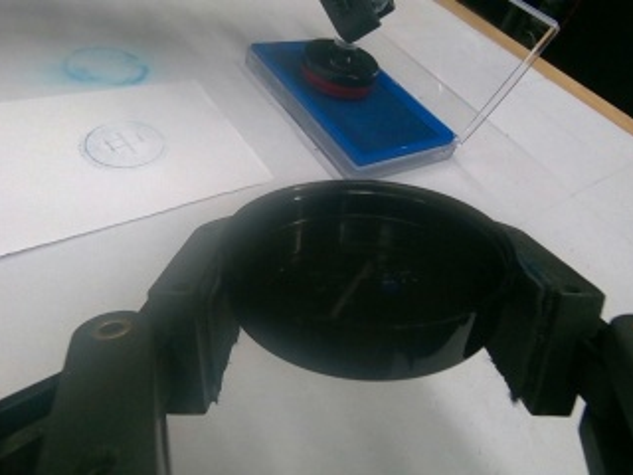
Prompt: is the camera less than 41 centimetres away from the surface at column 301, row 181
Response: yes

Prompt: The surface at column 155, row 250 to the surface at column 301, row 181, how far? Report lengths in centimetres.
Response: Somewhere around 8.9 centimetres.

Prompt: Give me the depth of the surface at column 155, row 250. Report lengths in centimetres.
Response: Approximately 18.9 centimetres.

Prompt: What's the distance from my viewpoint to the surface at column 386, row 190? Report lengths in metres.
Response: It's 0.130 metres away.

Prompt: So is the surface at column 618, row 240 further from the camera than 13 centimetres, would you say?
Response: yes

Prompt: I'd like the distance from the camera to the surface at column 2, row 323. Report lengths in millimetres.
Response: About 154 millimetres.

